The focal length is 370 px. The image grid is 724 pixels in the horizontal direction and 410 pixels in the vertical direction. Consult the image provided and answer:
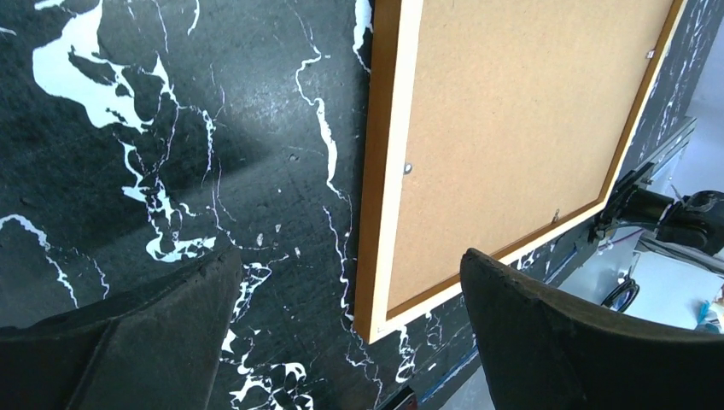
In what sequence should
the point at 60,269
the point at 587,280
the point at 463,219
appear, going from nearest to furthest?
the point at 60,269 < the point at 463,219 < the point at 587,280

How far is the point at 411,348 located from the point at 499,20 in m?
0.29

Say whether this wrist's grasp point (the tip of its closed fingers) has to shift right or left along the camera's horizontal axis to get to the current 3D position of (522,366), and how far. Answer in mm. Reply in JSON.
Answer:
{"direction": "right", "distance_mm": 46}

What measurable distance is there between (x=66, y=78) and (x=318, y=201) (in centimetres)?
12.7

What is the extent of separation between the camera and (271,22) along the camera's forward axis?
0.16 m

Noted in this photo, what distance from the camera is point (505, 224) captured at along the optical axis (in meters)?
0.36

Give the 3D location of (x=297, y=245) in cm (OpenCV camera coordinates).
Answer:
(-3.4, 2.2, 22.1)

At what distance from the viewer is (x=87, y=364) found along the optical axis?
0.07 meters

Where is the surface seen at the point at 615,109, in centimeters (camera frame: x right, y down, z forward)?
(30.5, -11.6, 42.7)

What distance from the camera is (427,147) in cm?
24.2

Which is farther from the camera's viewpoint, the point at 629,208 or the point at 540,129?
the point at 629,208

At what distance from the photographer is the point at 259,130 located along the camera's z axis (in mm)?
177

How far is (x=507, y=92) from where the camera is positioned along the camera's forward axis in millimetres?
274

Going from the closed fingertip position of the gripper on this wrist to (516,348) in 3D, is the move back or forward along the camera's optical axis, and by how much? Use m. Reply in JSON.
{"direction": "back", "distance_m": 0.052}

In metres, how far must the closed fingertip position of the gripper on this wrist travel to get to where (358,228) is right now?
0.10

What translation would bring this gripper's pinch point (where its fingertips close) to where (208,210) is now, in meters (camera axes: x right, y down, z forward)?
(-0.068, -0.017, 0.028)

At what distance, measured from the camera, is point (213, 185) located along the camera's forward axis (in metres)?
0.17

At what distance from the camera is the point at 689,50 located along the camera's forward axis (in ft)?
1.79

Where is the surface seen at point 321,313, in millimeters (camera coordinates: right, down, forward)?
(-24, 74, 259)

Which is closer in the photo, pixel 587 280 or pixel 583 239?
pixel 583 239

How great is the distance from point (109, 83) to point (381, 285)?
0.627ft

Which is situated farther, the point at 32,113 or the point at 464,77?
the point at 464,77

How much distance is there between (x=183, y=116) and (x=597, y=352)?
15.9 centimetres

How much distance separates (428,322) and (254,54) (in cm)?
29.6

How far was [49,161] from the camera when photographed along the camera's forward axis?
13.2 centimetres

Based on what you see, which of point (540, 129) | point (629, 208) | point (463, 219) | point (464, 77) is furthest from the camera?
point (629, 208)
